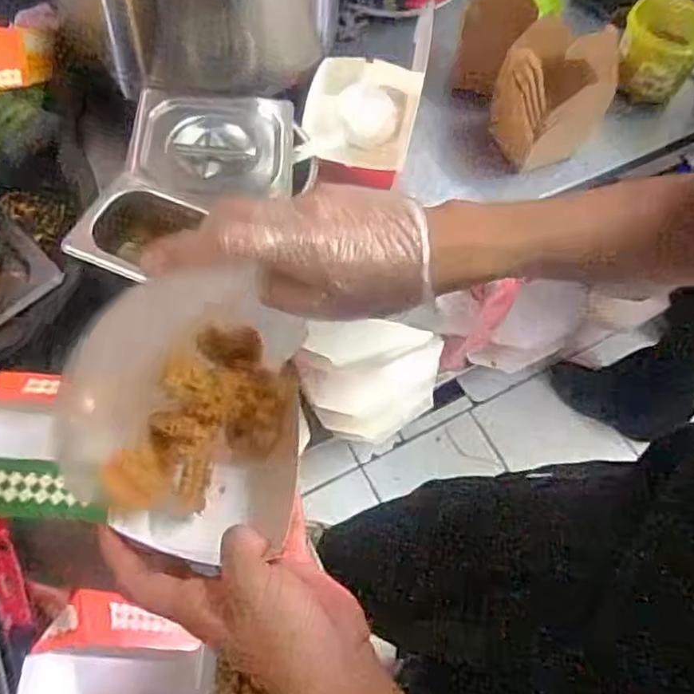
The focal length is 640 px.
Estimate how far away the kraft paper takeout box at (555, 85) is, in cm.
81.0
